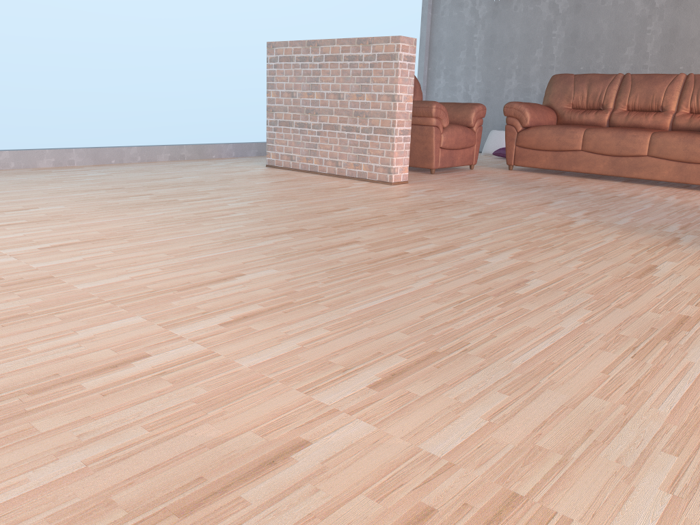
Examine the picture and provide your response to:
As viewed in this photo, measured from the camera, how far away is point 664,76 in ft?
18.6

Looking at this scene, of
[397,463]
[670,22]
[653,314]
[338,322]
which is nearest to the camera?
[397,463]

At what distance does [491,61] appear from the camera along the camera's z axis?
7.72 metres

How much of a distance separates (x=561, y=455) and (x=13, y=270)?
1824 mm

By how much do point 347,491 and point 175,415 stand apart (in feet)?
1.29

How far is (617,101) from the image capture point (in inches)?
230

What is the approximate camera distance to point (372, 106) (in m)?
4.54

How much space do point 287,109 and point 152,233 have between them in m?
2.75

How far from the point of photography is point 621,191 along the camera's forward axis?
473cm

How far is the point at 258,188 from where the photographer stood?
13.5ft

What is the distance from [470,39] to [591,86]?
7.63 ft

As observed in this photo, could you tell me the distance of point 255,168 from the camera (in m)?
5.27

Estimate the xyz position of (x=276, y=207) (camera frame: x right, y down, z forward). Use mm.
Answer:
(-415, -311, 3426)

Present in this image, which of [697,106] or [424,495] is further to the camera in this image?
[697,106]

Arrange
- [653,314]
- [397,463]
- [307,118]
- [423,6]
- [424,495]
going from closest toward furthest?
[424,495], [397,463], [653,314], [307,118], [423,6]

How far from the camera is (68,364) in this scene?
1.36 m

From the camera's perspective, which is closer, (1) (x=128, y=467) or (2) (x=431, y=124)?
(1) (x=128, y=467)

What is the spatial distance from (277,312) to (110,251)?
95 cm

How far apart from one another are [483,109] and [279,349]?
15.8 ft

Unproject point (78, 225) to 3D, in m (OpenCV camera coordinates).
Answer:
(-1.24, -0.17, 2.77)

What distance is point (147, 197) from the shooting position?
11.8 feet

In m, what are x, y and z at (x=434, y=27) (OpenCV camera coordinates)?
(1.14, -3.17, 8.18)

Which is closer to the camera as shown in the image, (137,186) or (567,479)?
(567,479)
